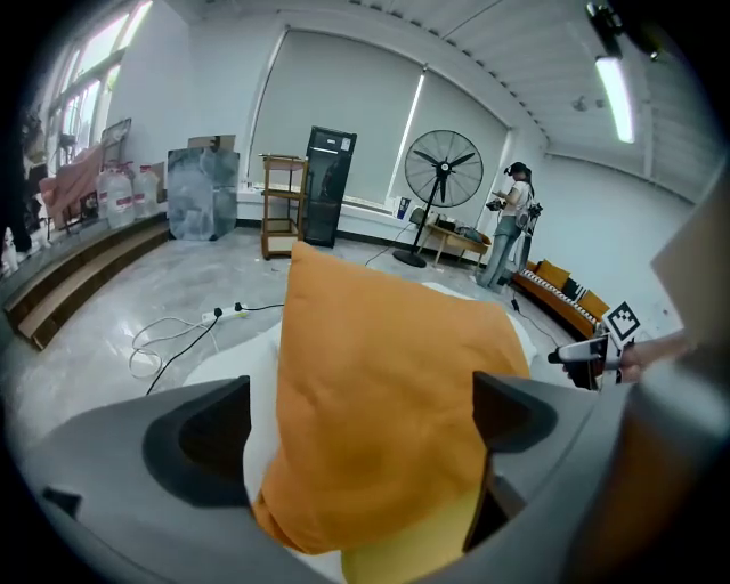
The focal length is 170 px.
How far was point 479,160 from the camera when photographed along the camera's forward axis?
4.025 ft

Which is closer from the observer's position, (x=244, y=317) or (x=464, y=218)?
(x=244, y=317)

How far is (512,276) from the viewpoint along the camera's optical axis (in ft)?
7.208

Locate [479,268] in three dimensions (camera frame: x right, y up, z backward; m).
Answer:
(2.028, 0.450, -2.732)

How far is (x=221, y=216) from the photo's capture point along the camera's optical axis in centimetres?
125.1

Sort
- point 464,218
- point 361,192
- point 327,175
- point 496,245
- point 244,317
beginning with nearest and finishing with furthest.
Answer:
point 244,317 → point 327,175 → point 496,245 → point 361,192 → point 464,218

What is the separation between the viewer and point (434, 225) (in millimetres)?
2027

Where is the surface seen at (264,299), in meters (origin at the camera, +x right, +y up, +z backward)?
(-0.508, -0.028, -0.785)

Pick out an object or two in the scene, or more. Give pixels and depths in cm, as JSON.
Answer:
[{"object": "fan", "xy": [444, 171], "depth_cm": 136.4}, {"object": "person", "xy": [509, 217], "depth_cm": 153.9}]

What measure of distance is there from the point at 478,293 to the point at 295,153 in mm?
2579

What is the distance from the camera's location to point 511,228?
154.9 cm

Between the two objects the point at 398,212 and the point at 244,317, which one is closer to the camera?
the point at 244,317

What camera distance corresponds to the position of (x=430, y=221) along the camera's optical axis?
2.170 metres

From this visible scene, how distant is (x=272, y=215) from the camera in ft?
5.291

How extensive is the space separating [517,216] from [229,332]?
2.563 m

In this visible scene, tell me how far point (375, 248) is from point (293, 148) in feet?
5.034

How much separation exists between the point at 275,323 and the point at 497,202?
2592 mm

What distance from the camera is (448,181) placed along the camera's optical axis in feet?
4.730
